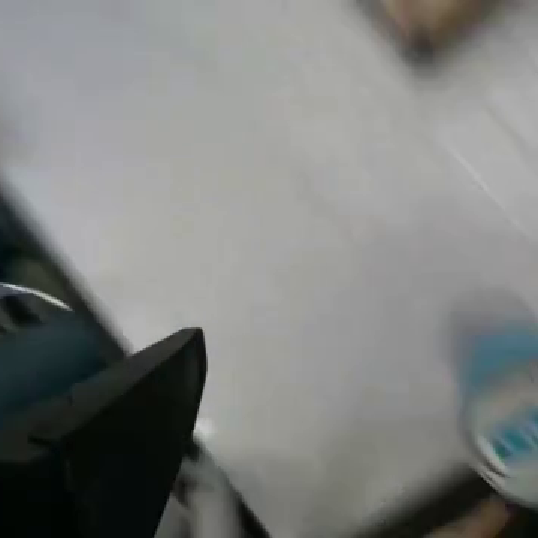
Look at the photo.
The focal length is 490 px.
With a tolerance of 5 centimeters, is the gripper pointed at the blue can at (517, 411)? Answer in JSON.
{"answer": false}
